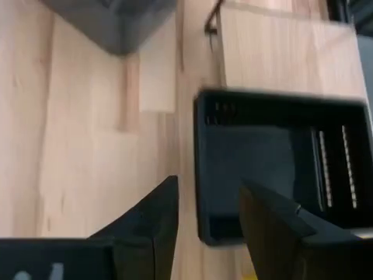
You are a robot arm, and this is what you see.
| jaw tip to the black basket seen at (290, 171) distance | 217 millimeters. |
